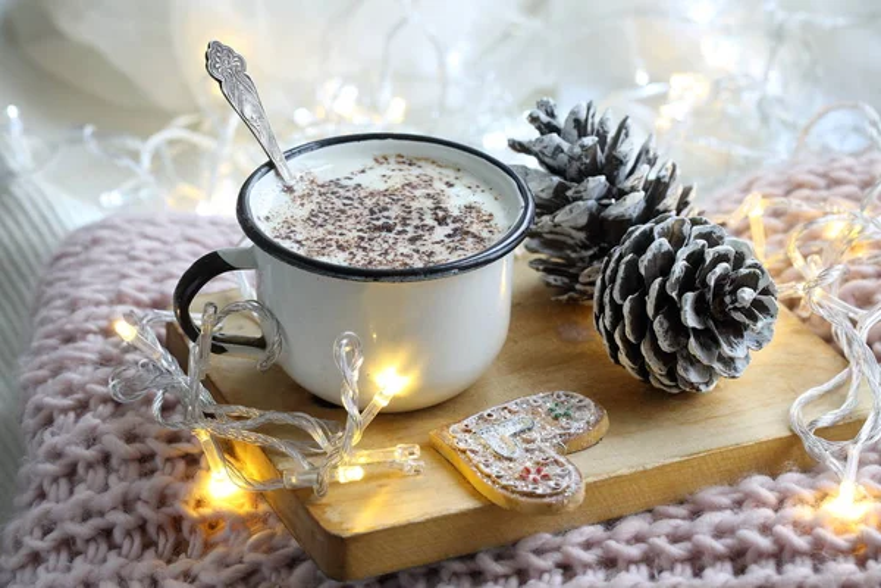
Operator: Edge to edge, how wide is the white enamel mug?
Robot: For the white enamel mug, the width is 82 millimeters.
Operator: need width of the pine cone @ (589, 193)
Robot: Width-wise, the pine cone @ (589, 193) comes in at 59 millimeters.
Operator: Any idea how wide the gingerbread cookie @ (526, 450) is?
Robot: The real-world width of the gingerbread cookie @ (526, 450) is close to 47 millimeters.
